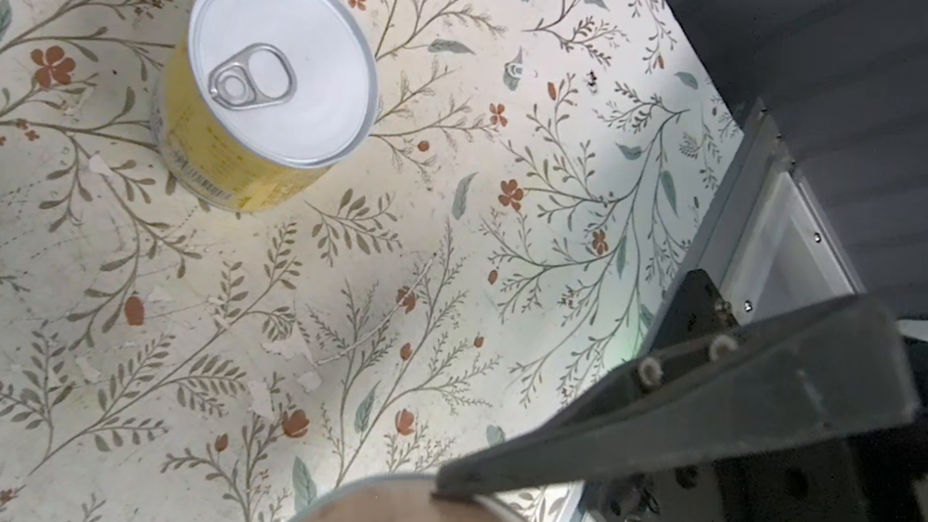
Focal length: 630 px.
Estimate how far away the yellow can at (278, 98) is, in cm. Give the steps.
Physical span ~ 7.4 cm
Edges: (175, 49), (365, 139)
Apparent span = sqrt((365 - 175)**2 + (139 - 49)**2) = 210 px
Depth = focal length * physical span / apparent span = 630 * 7.4 / 210 = 22.2 cm
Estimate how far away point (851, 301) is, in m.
0.105
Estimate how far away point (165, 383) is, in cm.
24.7
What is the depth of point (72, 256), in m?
0.237
